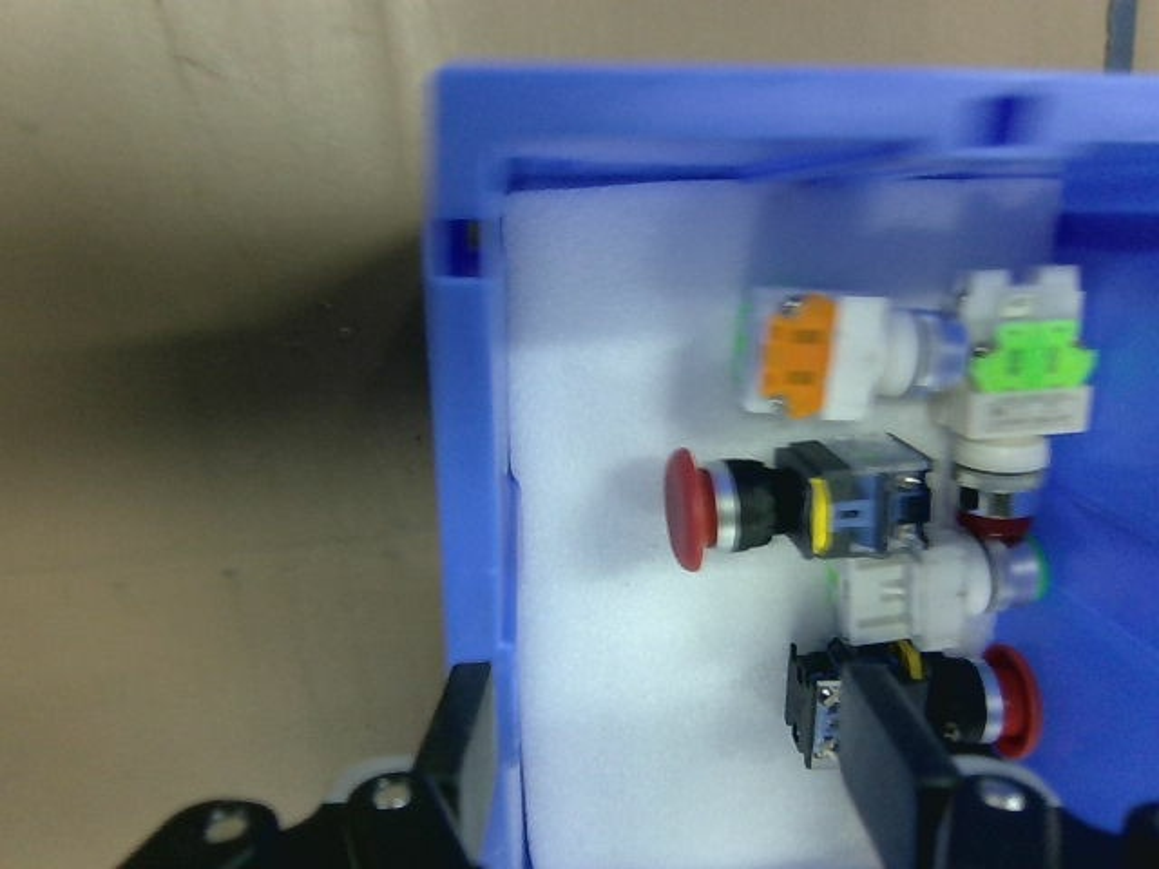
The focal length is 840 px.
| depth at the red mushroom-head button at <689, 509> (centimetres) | 25.4 |
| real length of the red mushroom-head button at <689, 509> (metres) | 0.037 |
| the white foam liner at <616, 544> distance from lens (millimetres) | 300 |
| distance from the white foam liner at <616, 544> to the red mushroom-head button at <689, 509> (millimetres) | 53 |
